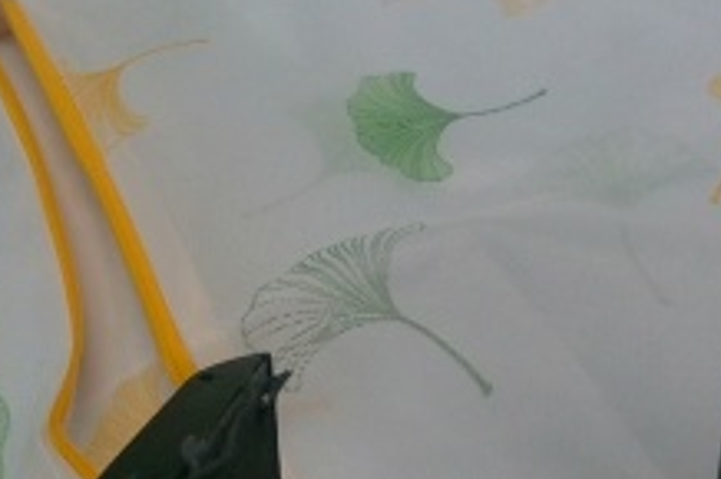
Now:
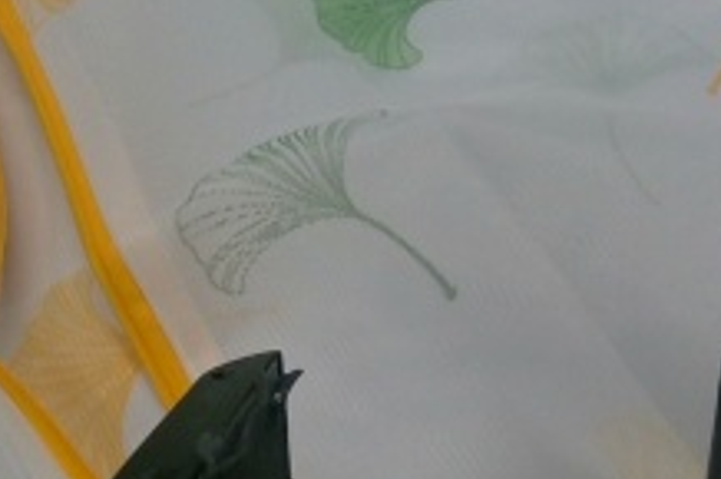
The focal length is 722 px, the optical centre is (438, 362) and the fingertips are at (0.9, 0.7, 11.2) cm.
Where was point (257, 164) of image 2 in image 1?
[310, 273]
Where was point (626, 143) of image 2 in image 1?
[640, 249]
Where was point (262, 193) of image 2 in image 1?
[316, 300]
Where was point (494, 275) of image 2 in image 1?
[525, 373]
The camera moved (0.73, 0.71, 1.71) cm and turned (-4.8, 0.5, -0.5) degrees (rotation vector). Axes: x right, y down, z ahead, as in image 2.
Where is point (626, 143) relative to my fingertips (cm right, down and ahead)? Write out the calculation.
In image 1: (640, 249)
Lens distortion: small
Without the rotation = (640, 249) rotated by (4.8, -0.5, 0.5) degrees = (638, 188)
Disparity in y = 188 - 143 = 45 px
Pixels from centre = 188 - 362 = -174 px
Depth = (focal length · move down - pixels from centre · move ahead) / disparity = (722 · 0.71 - (-174) · 1.71) / 45 = (512.62 - (-297.54)) / 45 = 810.16 / 45 = 18.0 cm
Right of the camera = (x - centre x) · depth / focal length = (626 - 438) · 18.0 / 722 = 4.7 cm
Down from the camera = (y - centre y) · depth / focal length = (143 - 362) · 18.0 / 722 = -5.5 cm
Offset = (right, down, depth) - fingertips = (4.7, -5.5, 18.0) - (0.9, 0.7, 11.2) = (3.8, -6.2, 6.8) cm
Is that point where the fingertips would close? no
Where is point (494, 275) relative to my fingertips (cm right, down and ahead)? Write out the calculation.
In image 1: (525, 373)
Lens distortion: small
Without the rotation = (525, 373) rotated by (4.8, -0.5, 0.5) degrees = (519, 313)
Disparity in y = 313 - 275 = 38 px
Pixels from centre = 313 - 362 = -49 px
Depth = (focal length · move down - pixels from centre · move ahead) / disparity = (722 · 0.71 - (-49) · 1.71) / 38 = (512.62 - (-83.79)) / 38 = 596.41 / 38 = 15.7 cm
Right of the camera = (x - centre x) · depth / focal length = (494 - 438) · 15.7 / 722 = 1.2 cm
Down from the camera = (y - centre y) · depth / focal length = (275 - 362) · 15.7 / 722 = -1.9 cm
Offset = (right, down, depth) - fingertips = (1.2, -1.9, 15.7) - (0.9, 0.7, 11.2) = (0.3, -2.6, 4.5) cm
Is that point where the fingertips would close? no
